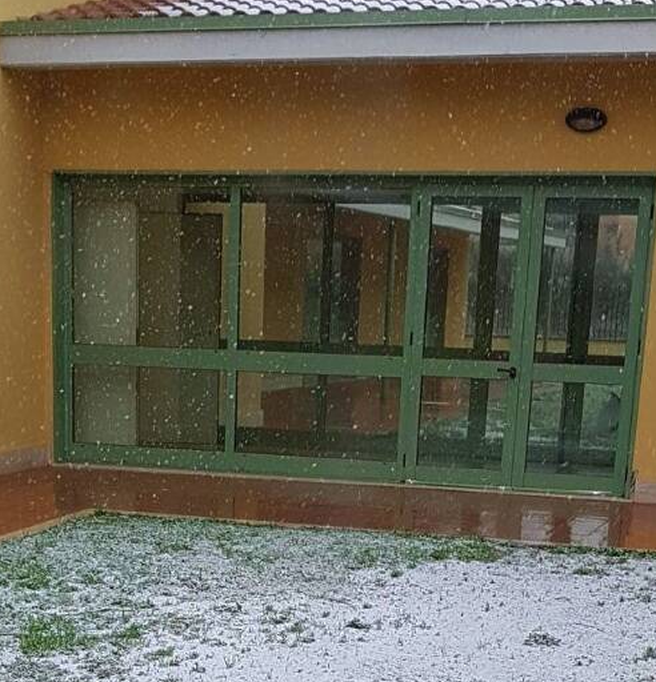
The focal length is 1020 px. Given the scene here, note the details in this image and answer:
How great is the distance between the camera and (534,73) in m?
7.41

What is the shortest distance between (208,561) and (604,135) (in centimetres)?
417

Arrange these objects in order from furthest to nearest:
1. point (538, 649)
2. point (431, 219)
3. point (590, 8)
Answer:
point (431, 219) → point (590, 8) → point (538, 649)

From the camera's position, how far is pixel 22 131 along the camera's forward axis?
819 cm

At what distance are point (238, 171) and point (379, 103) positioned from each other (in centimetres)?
123

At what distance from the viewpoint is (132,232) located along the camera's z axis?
28.1ft

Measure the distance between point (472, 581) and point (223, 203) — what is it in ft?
13.7

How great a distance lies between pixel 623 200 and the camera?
24.4ft

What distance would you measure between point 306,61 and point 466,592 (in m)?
4.06

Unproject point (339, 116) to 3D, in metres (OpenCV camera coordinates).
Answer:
(0.09, -1.70, 7.83)

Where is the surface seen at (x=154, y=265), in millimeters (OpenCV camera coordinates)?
(-1437, -620, 8533)

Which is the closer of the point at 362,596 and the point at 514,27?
the point at 362,596

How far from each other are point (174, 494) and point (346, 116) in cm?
312

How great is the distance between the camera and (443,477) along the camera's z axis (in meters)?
7.90

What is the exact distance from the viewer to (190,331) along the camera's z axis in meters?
8.37

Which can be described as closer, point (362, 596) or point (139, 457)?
point (362, 596)

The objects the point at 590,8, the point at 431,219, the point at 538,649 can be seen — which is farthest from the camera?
the point at 431,219

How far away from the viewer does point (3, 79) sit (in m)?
7.95

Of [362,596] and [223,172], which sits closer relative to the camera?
[362,596]

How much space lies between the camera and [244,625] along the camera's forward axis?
4418 mm

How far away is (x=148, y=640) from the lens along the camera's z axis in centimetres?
420

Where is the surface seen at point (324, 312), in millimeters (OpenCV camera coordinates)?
(-25, -225, 8077)

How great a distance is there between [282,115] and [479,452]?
3010 millimetres
